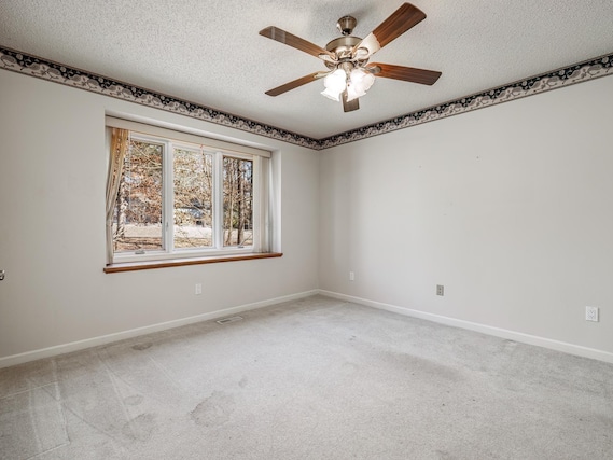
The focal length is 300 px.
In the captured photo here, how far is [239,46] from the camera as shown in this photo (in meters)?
2.24

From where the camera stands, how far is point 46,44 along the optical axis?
225 cm

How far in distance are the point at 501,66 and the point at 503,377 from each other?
2.47m

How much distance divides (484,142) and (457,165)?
326 millimetres

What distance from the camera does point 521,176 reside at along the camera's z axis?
282 cm

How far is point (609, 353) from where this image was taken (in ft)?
7.85

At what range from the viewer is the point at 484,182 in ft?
10.0

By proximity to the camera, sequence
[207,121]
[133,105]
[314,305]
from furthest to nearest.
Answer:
[314,305] > [207,121] > [133,105]

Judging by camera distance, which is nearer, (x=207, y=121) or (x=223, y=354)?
(x=223, y=354)

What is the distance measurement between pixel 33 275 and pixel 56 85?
1.57m

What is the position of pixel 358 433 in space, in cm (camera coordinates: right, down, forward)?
(28, 109, 160)

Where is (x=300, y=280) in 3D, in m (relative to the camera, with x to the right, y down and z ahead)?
(-0.09, 0.76, 4.51)

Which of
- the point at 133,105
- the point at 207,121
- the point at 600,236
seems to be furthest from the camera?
the point at 207,121

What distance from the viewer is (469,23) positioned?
6.41ft

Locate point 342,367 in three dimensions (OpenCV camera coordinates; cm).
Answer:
(28, 107, 233)

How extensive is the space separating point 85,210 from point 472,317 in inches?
153

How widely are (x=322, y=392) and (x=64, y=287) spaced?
2317mm

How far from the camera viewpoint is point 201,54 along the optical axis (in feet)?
7.68

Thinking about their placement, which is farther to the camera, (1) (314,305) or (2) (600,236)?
(1) (314,305)

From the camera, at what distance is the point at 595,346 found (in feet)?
8.07

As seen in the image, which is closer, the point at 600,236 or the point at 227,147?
the point at 600,236

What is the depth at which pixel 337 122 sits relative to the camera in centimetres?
387

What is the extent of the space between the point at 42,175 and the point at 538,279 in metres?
4.38
